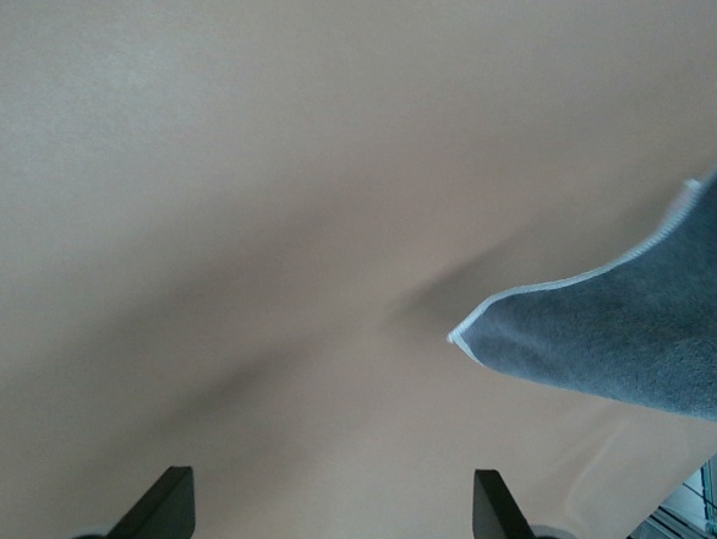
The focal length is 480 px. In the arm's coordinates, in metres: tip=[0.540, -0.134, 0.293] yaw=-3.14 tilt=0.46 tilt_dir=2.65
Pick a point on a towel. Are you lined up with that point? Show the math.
Towel: at (631, 324)
Going straight down, the gripper lands at: (219, 281)
Gap right in the picture ~ 0.225 m
Gap up in the picture ~ 0.000 m
Picture right, in the arm's axes = (cos(yaw), sin(yaw)) = (cos(-3.14), sin(-3.14)) = (-1.000, -0.002)
Picture up, in the arm's axes = (-sin(yaw), cos(yaw)) = (0.002, -1.000)
Move = gap right * picture right + gap up * picture up = 0.225 * (-1.000, -0.002) + 0.000 * (0.002, -1.000) = (-0.225, 0.000) m
New position = tip + move = (0.540, -0.134) + (-0.225, 0.000) = (0.315, -0.134) m
Length of the move = sqrt((-0.225)**2 + 0.000**2) = 0.225 m
Lined up (within 0.02 m)? 0.225 >= 0.02, so no
